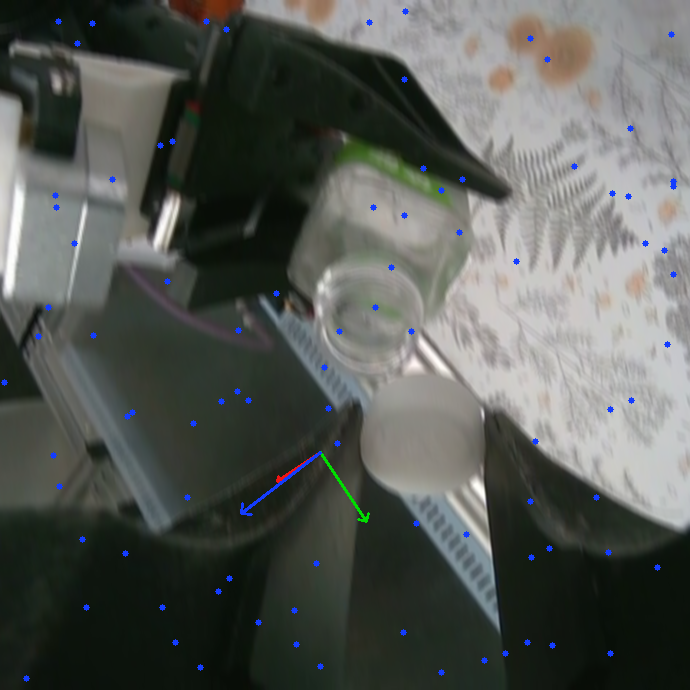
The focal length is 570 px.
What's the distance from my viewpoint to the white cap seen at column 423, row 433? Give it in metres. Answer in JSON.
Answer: {"answer_m": 0.14}
